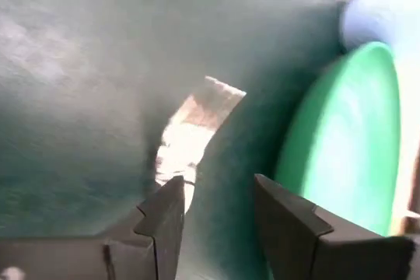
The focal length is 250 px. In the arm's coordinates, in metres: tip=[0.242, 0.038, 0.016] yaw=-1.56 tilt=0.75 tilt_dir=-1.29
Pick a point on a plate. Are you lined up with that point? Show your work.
Plate: pixel (340, 133)
Going straight down, the gripper lands at: (181, 173)
Offset right in the image ≈ 0.184 m
Offset up in the image ≈ 0.005 m
Image right, in the arm's axes = (cos(yaw), sin(yaw)) = (cos(-1.56), sin(-1.56)) = (0.011, -1.000)
Image up, in the arm's axes = (-sin(yaw), cos(yaw)) = (1.000, 0.011)
Move = offset right · image right + offset up · image up = 0.184 · (0.011, -1.000) + 0.005 · (1.000, 0.011) = (0.007, -0.184) m
Goal = tip + move = (0.242, 0.038) + (0.007, -0.184) = (0.249, -0.146) m
Distance to move = √(0.007² + (-0.184)²) = 0.184 m
Lined up (within 0.02 m)? 0.184 ≥ 0.02, so no
